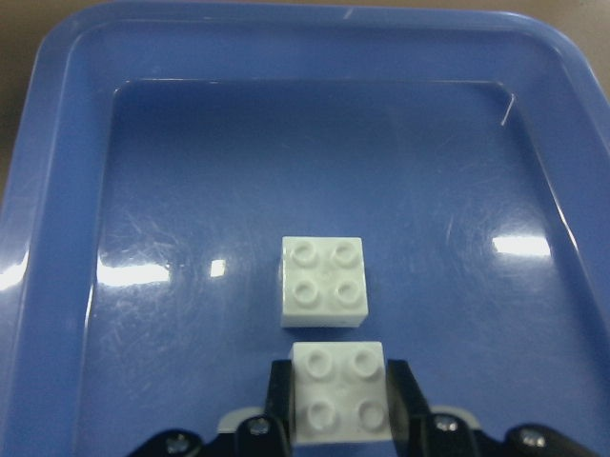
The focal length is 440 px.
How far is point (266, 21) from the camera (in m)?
0.215
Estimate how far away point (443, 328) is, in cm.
18.5
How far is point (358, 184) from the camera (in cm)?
21.4
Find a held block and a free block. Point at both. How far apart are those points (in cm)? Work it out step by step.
Held block: pixel (338, 405), depth: about 14.3 cm
Free block: pixel (324, 280), depth: about 16.7 cm
Gap in the image plane: about 3.8 cm
Depth gap = 16.7 - 14.3 = 2.4 cm
Distance = sqrt(gap in the image plane^2 + depth gap^2) = sqrt(3.8^2 + 2.4^2) = 4.5 cm
